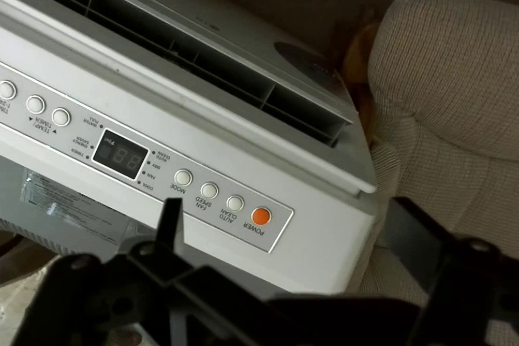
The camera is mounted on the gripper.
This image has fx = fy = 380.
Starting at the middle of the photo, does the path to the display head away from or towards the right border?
Away from

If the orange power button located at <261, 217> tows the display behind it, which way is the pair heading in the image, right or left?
Right

